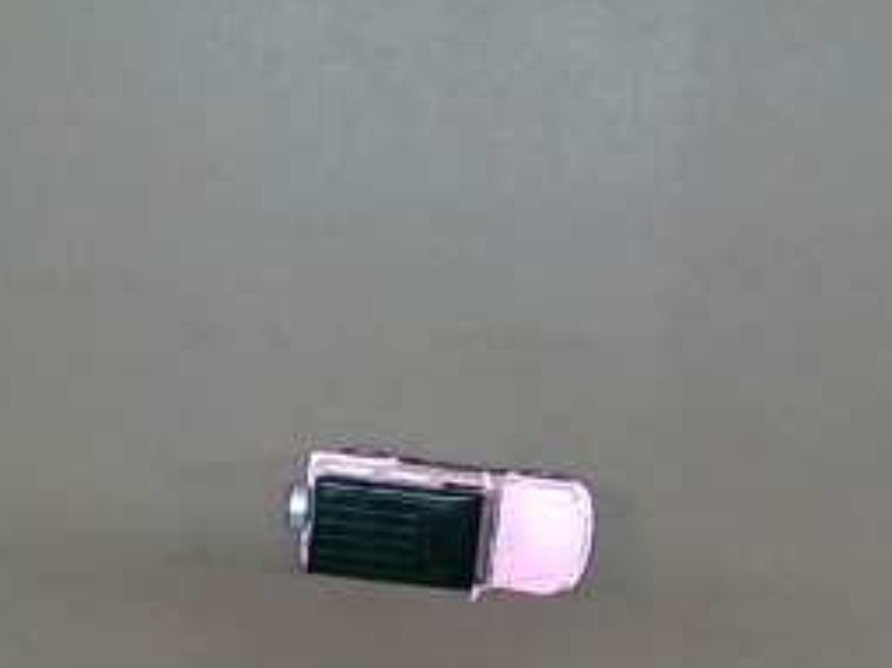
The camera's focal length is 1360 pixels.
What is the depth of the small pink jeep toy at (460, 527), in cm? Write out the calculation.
Actual span: about 13.1 cm
Edge pixels: (288, 507), (590, 543)
Apparent span = sqrt((590 - 288)^2 + (543 - 507)^2) = 304 px
Depth = focal length * actual span / apparent span = 1360 * 13.1 / 304 = 58.6 cm
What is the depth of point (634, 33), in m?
0.580
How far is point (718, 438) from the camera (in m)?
0.607
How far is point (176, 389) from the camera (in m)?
0.605
